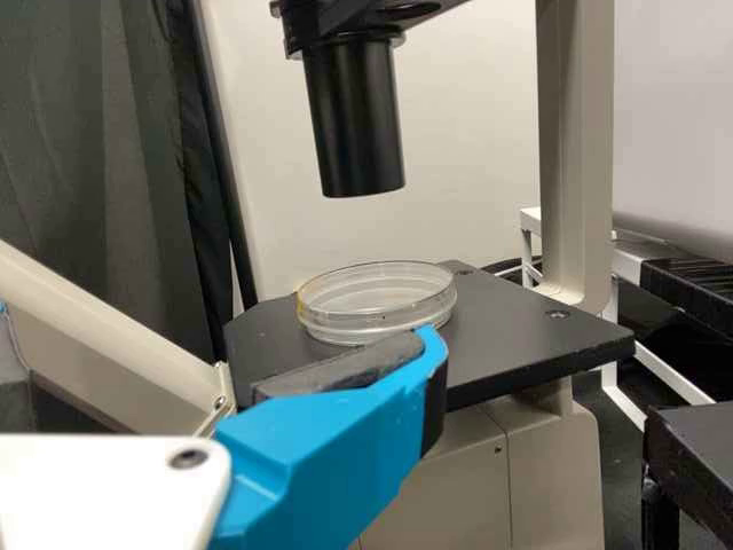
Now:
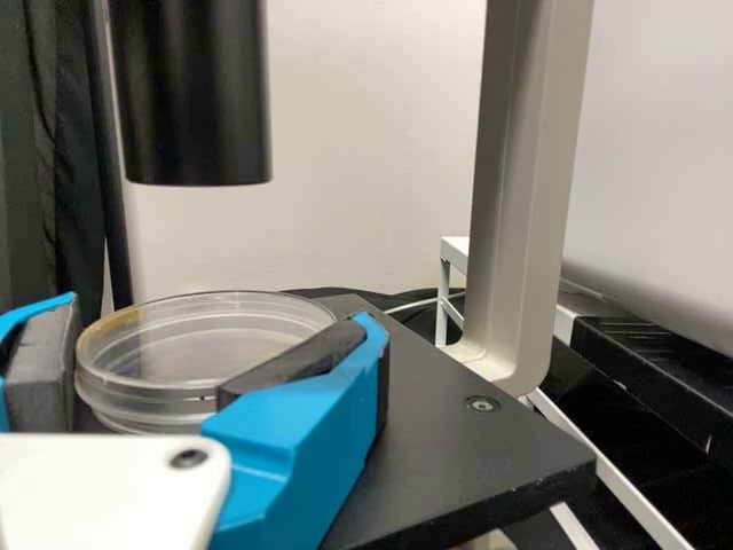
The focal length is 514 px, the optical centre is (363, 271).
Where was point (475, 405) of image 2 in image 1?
[553, 315]
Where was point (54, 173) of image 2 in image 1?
[186, 197]
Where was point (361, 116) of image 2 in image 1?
[435, 108]
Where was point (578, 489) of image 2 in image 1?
[622, 354]
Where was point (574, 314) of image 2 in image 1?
[640, 259]
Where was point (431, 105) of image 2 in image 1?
[500, 88]
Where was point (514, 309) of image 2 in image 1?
[578, 253]
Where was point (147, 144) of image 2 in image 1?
[336, 174]
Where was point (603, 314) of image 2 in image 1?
[667, 256]
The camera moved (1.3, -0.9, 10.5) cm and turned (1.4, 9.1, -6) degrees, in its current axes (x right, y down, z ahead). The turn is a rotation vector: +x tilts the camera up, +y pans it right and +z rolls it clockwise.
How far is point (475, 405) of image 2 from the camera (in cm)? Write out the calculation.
In image 1: (553, 315)
Lens distortion: small
Corrected for the turn = (553, 315) rotated by (-1.4, -9.1, 6) degrees = (459, 340)
Parallax in y = 340 - 405 = -65 px
Pixels from centre = 340 - 271 = 69 px
Depth = (focal length * move down - pixels from centre * move ahead) / parallax = (514 * (-0.9) - 69 * 10.5) / (-65) = (-462.6 - 724.5) / (-65) = -1187.1 / (-65) = 18.3 cm
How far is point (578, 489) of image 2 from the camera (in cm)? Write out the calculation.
In image 1: (622, 354)
Lens distortion: small
Corrected for the turn = (622, 354) rotated by (-1.4, -9.1, 6) degrees = (518, 382)
Parallax in y = 382 - 489 = -107 px
Pixels from centre = 382 - 271 = 111 px
Depth = (focal length * move down - pixels from centre * move ahead) / parallax = (514 * (-0.9) - 111 * 10.5) / (-107) = (-462.6 - 1165.5) / (-107) = -1628.1 / (-107) = 15.2 cm
